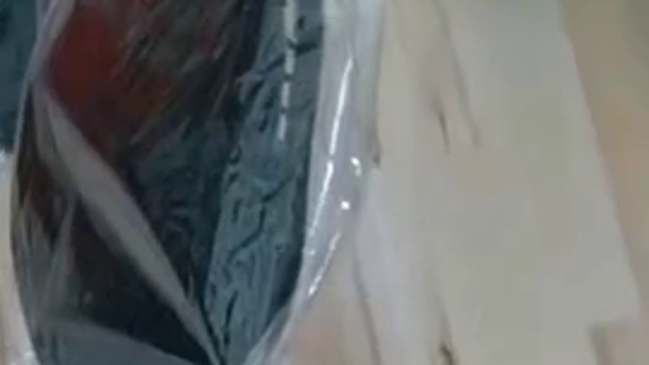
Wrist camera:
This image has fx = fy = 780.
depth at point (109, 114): 0.116 m.
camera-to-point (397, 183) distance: 0.287 m.
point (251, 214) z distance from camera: 0.109 m.
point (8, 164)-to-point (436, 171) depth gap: 0.043 m.
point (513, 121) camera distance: 0.303 m.
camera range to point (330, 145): 0.113 m.
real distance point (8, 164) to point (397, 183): 0.135 m.
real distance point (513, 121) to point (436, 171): 0.035 m.
